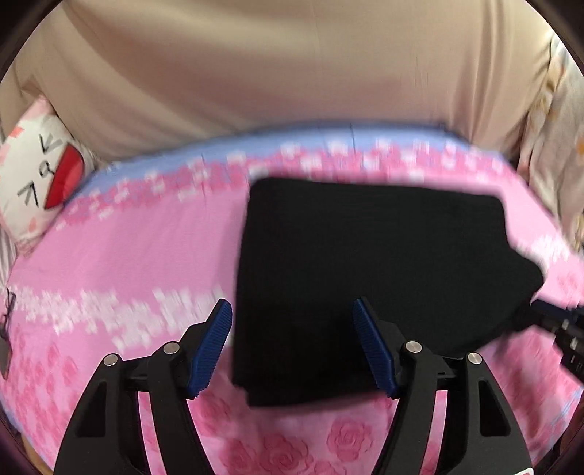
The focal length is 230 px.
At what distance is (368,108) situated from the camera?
14.54 inches

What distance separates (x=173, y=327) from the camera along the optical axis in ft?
0.610

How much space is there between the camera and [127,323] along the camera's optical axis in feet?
0.607

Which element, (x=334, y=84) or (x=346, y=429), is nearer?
(x=346, y=429)

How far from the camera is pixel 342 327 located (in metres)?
0.132

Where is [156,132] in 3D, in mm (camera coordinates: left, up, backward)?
(305, 255, -396)

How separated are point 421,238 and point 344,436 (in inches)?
6.67

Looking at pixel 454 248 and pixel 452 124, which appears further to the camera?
pixel 452 124

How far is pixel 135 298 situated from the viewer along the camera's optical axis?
0.206 meters

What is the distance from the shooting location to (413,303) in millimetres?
138

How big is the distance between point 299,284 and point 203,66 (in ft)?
1.233

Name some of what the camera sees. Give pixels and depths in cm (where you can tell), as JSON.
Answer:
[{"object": "white cushion", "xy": [40, 161]}, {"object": "bed sheet", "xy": [128, 256], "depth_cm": 24.9}, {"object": "beige headboard", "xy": [292, 66], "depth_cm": 28.0}, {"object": "pants", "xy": [369, 278], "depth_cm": 15.2}]

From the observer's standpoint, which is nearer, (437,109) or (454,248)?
(454,248)

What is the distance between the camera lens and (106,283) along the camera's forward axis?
220 mm

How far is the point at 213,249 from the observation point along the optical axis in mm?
249

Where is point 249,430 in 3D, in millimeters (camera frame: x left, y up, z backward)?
(32, -139, -125)

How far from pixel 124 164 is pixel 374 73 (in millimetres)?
622

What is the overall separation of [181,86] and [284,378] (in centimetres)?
46.2
